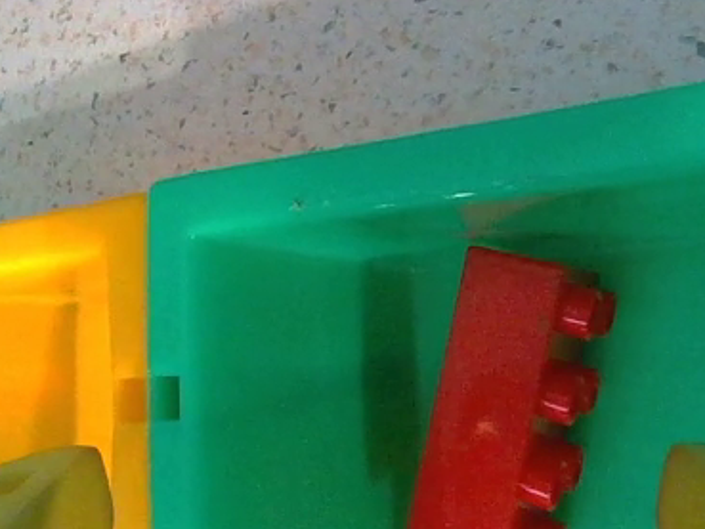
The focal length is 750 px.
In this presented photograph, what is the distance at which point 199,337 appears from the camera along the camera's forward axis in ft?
0.389

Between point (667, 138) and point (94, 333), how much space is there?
19.8 centimetres

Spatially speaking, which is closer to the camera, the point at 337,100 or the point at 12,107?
the point at 337,100

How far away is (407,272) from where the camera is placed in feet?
0.576

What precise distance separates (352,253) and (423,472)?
0.044m

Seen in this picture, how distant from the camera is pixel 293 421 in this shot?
0.137 meters

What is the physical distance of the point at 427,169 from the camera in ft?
0.322

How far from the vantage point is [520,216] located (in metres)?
0.111

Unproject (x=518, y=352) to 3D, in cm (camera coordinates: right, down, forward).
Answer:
(3.0, 1.6, 13.7)

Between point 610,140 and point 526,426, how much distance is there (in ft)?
0.215

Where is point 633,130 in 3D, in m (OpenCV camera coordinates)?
(0.033, -0.016, 0.085)

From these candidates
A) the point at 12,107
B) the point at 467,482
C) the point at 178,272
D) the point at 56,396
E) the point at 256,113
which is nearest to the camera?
the point at 178,272

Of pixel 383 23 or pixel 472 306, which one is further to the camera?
pixel 383 23

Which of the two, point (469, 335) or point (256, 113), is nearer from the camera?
point (469, 335)

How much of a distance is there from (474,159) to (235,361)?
0.054 meters

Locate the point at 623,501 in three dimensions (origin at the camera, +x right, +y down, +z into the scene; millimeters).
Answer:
(56, 49, 156)

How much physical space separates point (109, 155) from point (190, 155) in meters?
0.036

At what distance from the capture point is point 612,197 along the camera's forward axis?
0.322ft

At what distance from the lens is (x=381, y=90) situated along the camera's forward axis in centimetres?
19.5

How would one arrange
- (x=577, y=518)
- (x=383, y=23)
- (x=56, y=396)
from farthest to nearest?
(x=56, y=396), (x=383, y=23), (x=577, y=518)

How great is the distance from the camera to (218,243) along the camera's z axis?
122 mm

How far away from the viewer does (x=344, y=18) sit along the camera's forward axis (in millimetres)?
203

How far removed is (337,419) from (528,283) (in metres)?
0.046
